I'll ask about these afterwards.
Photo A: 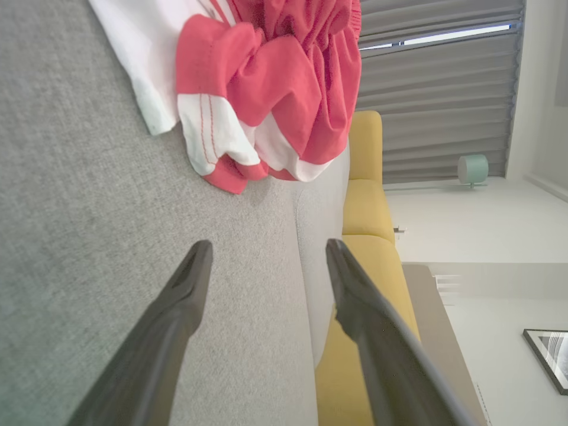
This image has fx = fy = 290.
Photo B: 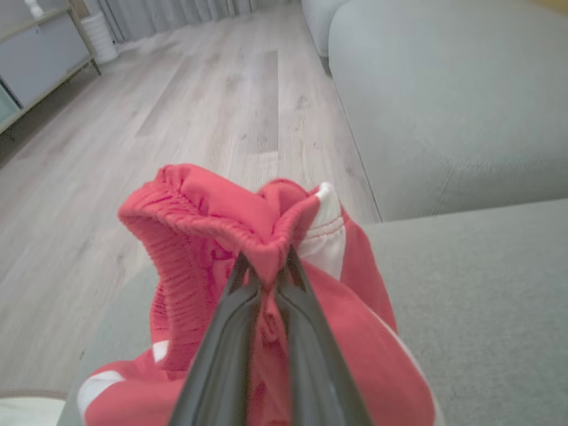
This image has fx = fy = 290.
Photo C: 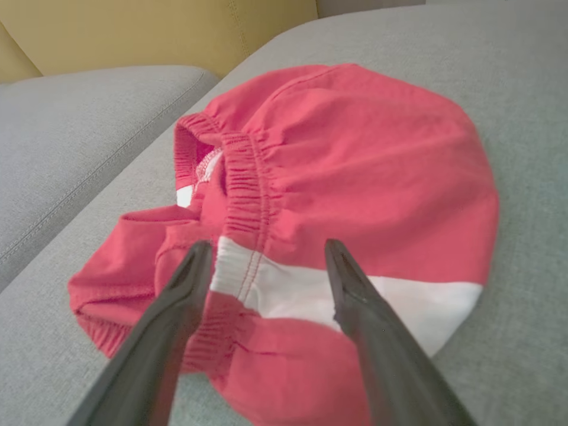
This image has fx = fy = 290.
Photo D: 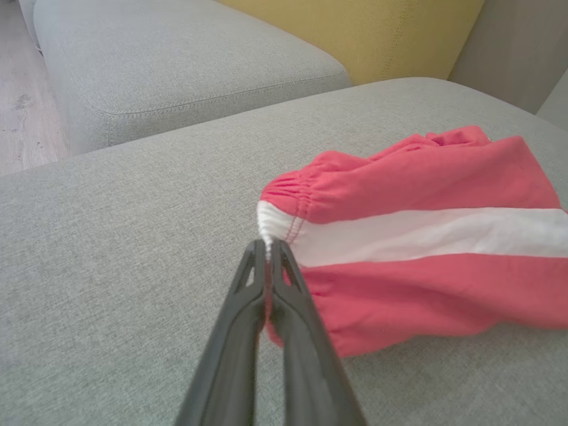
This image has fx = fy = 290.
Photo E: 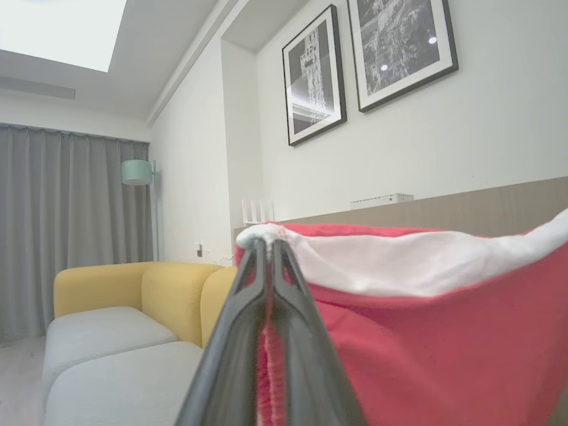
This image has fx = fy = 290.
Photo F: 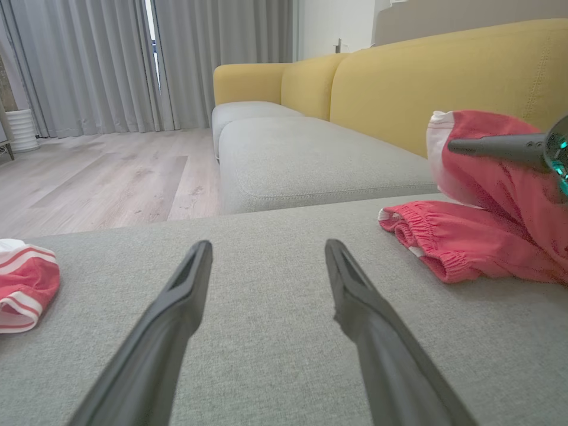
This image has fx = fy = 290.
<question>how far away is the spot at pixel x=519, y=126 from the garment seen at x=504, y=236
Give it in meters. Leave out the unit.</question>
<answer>0.10</answer>
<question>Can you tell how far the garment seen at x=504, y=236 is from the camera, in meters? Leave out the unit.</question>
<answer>0.25</answer>
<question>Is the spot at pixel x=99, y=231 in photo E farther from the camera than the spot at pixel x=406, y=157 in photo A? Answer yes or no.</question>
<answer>No</answer>
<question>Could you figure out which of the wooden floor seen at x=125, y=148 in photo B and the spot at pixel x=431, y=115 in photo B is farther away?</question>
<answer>wooden floor seen at x=125, y=148 in photo B</answer>
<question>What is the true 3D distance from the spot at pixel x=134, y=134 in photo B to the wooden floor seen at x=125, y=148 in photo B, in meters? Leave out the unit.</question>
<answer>0.13</answer>
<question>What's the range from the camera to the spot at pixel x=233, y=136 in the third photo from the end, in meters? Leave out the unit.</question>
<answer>0.31</answer>
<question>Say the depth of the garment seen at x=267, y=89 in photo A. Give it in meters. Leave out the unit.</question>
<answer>0.17</answer>
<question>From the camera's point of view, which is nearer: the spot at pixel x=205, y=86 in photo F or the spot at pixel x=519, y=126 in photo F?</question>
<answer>spot at pixel x=519, y=126 in photo F</answer>
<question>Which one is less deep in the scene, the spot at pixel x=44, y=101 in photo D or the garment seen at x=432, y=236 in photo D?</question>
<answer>garment seen at x=432, y=236 in photo D</answer>
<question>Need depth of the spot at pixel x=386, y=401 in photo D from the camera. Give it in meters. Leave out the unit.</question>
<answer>0.14</answer>
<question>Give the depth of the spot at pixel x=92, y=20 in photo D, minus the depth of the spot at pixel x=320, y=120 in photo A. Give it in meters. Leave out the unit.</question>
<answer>0.45</answer>
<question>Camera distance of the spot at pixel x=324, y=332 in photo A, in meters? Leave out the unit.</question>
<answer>0.86</answer>
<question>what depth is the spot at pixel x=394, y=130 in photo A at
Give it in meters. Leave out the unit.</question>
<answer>3.49</answer>
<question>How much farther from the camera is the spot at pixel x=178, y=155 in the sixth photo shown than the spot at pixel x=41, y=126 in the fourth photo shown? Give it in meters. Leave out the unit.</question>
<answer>1.32</answer>
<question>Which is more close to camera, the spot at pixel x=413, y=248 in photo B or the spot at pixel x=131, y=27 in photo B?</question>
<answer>spot at pixel x=413, y=248 in photo B</answer>
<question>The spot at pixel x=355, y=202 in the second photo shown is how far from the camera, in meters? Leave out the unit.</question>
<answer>0.89</answer>
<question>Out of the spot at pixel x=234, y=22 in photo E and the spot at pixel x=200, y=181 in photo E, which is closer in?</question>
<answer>spot at pixel x=234, y=22 in photo E</answer>
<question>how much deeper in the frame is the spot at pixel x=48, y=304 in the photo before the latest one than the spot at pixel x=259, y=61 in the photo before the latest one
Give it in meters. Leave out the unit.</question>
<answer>0.53</answer>
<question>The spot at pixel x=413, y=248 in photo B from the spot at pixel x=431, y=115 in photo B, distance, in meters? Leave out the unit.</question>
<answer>0.32</answer>
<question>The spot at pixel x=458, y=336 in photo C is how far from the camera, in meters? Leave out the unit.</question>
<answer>0.12</answer>
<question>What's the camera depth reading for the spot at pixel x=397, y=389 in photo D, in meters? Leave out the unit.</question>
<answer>0.15</answer>
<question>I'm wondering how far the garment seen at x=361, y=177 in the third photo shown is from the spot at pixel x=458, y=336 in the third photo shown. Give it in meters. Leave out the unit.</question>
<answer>0.08</answer>
